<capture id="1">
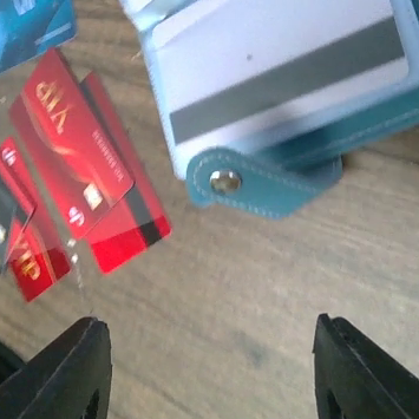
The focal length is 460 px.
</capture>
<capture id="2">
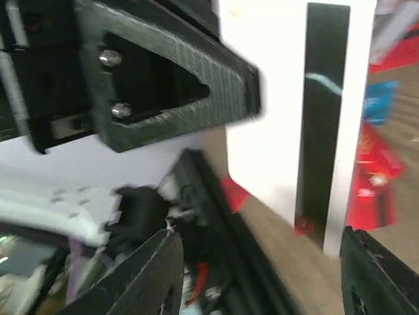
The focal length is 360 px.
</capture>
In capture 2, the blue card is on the right.
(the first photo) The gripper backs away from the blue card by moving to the right.
